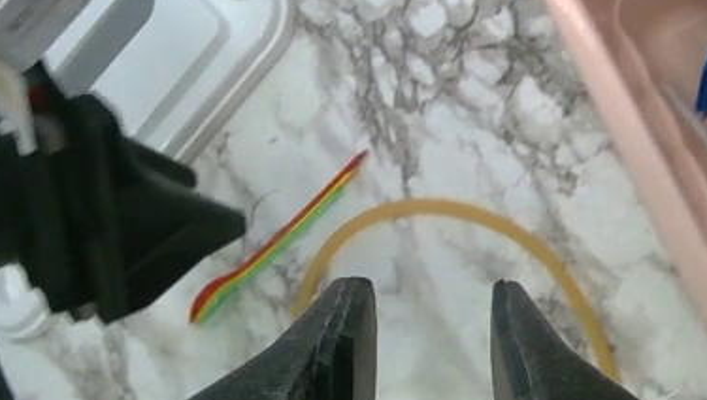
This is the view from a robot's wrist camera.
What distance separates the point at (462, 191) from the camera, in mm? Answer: Around 426mm.
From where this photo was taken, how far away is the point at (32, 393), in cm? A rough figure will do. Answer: Close to 55cm.
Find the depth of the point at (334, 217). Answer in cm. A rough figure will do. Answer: The camera is 46cm from the point at (334, 217).
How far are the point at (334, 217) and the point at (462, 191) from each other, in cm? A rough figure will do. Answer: About 8cm apart.
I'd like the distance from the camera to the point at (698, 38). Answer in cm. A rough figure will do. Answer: Roughly 37cm from the viewpoint.
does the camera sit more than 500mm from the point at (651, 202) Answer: no
